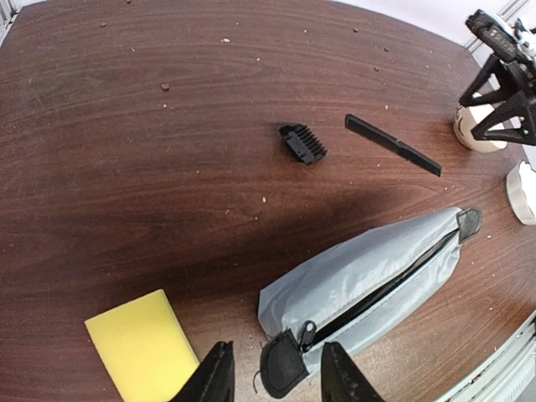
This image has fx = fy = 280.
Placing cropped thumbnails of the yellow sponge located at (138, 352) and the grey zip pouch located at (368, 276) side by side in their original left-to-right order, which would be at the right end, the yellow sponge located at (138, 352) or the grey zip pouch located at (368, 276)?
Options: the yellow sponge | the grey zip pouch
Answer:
the grey zip pouch
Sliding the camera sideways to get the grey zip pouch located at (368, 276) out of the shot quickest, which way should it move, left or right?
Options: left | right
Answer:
left
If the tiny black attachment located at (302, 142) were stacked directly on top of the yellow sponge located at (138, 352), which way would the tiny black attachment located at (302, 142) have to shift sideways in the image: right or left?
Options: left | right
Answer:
left
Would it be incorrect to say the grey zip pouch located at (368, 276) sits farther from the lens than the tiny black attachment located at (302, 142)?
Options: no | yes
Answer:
yes
